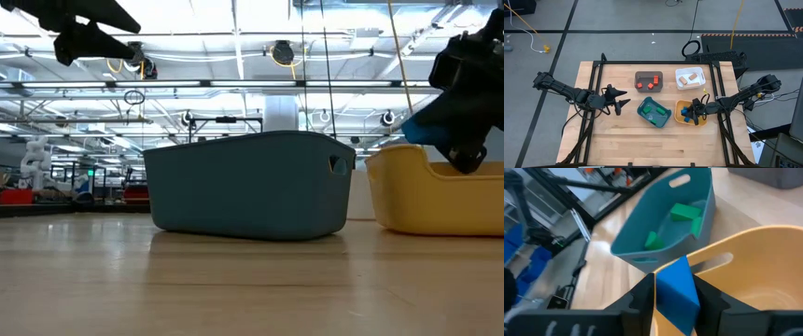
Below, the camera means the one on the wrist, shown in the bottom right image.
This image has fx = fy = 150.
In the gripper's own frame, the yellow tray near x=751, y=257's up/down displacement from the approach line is 0.004 metres up.
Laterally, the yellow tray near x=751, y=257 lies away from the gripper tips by 0.079 metres right.
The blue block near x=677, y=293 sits 0.030 metres from the gripper's fingertips.
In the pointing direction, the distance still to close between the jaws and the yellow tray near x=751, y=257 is 0.032 metres.
